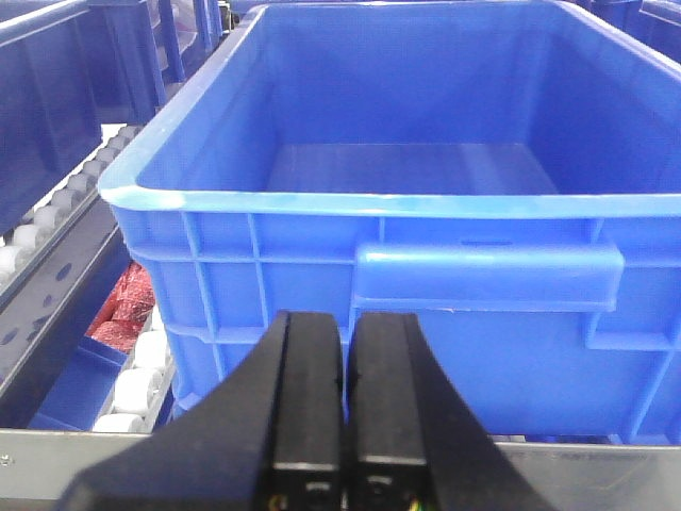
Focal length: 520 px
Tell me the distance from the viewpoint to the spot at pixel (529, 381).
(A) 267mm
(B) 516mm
A
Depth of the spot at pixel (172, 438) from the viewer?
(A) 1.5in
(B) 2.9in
B
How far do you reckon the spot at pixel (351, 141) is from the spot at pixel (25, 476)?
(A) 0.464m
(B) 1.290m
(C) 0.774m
A
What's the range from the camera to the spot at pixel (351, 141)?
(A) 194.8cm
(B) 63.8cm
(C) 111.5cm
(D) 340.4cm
B
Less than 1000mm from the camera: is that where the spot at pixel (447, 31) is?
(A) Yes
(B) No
A
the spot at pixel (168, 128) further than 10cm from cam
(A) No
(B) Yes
B
